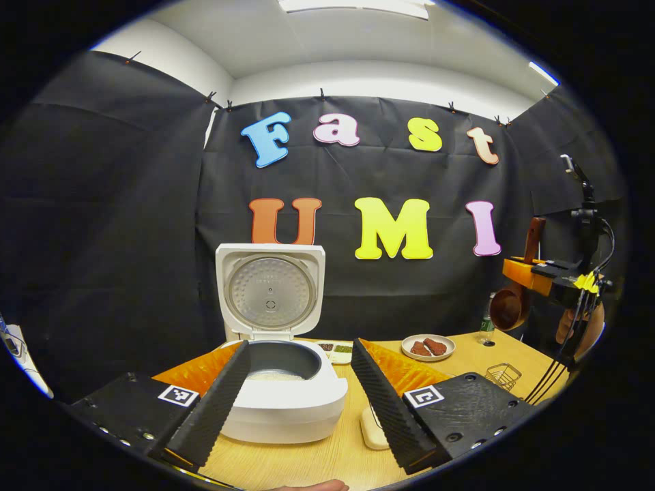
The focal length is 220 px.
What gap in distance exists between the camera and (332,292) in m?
0.84

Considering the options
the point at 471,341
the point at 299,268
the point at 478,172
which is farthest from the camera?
the point at 478,172

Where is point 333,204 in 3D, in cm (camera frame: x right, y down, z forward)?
(2.9, -19.5, 89.2)

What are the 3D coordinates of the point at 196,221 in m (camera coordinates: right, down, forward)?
(-0.583, -0.126, 0.842)

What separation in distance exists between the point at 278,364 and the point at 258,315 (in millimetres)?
142

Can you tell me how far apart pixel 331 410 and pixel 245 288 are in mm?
318

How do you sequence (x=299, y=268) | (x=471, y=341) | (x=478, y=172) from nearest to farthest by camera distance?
(x=299, y=268), (x=471, y=341), (x=478, y=172)

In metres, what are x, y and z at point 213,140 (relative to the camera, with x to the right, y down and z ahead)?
(-0.576, -0.629, 0.896)

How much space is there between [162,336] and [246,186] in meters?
0.83

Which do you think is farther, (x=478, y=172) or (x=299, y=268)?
(x=478, y=172)

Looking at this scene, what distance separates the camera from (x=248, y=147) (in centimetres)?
93.5

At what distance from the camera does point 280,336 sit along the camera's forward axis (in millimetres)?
447

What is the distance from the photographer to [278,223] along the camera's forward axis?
898mm

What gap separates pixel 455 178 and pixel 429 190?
154 millimetres

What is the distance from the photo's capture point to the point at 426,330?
79.4cm

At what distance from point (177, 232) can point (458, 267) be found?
46.09 inches

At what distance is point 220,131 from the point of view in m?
0.91

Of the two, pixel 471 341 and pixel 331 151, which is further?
pixel 331 151

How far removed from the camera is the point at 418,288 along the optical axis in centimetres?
81.7

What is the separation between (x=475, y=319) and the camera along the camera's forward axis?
75.3 cm

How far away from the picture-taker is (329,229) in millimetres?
883

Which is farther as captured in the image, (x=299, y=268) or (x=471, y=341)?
(x=471, y=341)

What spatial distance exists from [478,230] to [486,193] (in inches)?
8.16
